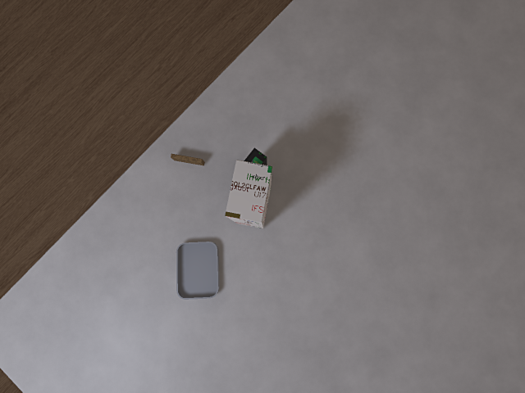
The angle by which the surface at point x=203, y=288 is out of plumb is 90 deg.
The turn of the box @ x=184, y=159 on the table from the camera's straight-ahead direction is 75 deg.
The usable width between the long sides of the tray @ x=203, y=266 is 3 inches.
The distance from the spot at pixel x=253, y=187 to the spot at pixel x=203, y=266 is 10 inches.
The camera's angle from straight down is 8 deg.
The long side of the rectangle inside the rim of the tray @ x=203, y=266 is 4 inches.
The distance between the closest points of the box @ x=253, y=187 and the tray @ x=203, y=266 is 2 inches.
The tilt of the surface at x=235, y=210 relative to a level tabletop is 0 deg.
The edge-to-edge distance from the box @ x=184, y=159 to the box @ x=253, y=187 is 3 inches.
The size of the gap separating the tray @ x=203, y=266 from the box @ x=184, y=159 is 6 inches.
